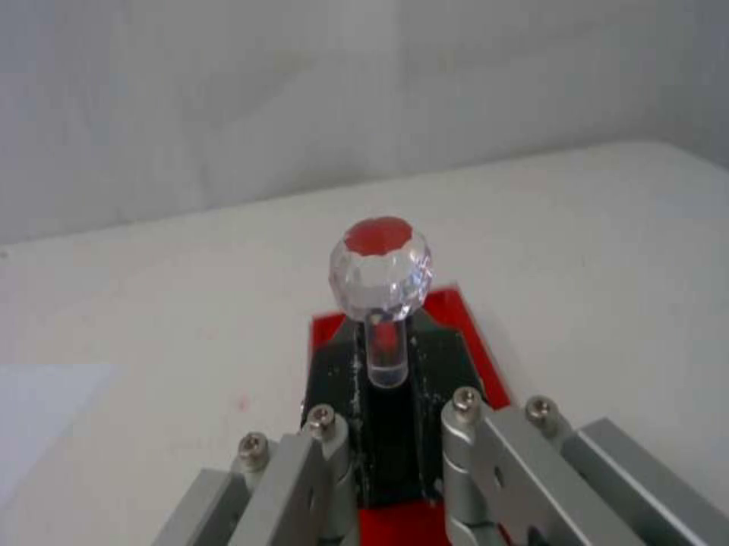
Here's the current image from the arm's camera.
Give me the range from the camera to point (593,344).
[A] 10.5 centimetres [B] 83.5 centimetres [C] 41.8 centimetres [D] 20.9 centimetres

D

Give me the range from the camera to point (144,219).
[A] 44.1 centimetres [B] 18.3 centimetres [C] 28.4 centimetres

A

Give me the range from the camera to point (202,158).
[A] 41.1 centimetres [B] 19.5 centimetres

A

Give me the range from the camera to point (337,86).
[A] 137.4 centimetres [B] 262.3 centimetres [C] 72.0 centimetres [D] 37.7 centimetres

D

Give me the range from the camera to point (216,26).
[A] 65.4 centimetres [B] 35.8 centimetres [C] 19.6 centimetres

B

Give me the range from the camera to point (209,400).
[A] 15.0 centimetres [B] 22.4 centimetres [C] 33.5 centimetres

B

